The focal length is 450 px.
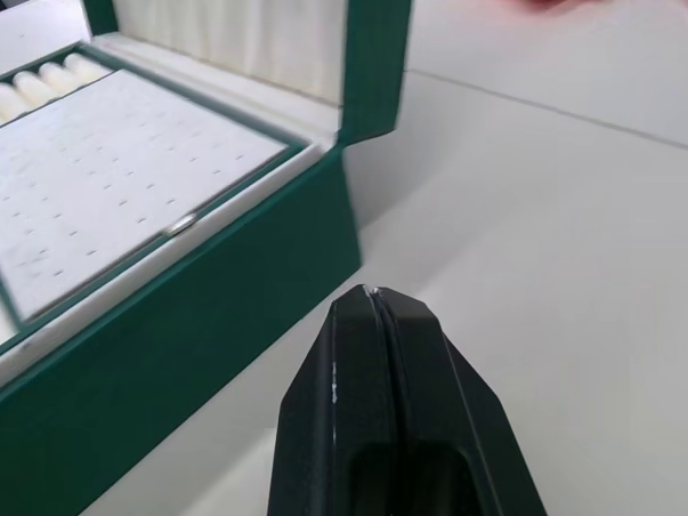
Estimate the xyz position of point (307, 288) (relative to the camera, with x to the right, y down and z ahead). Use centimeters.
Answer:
(-1.4, 1.2, 16.7)

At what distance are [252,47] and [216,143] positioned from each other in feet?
0.202

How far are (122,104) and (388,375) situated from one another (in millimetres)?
200

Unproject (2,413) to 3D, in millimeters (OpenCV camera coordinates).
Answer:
(-88, 40, 111)

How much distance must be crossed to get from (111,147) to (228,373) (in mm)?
103

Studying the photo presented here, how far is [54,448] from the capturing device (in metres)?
0.124

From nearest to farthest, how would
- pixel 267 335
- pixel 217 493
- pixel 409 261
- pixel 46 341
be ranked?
pixel 46 341 < pixel 217 493 < pixel 267 335 < pixel 409 261

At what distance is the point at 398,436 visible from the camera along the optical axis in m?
0.059

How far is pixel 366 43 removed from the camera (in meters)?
0.138

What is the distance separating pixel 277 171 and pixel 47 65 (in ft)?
0.728

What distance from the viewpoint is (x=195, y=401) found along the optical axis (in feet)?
0.504

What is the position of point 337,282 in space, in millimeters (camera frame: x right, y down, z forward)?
(-3, 10, 178)

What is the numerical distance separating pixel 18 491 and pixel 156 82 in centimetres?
18.3

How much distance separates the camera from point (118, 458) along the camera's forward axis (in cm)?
14.2

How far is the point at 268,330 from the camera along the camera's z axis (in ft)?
0.531

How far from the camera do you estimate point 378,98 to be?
152 millimetres

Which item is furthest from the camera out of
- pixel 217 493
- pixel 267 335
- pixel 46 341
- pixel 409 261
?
pixel 409 261

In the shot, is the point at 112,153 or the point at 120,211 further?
the point at 112,153

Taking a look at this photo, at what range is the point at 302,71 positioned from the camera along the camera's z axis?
0.180 m

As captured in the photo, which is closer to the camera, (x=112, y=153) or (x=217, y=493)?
(x=217, y=493)

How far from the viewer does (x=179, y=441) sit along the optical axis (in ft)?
0.491

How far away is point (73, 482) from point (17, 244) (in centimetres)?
7.8

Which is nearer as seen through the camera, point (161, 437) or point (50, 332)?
point (50, 332)
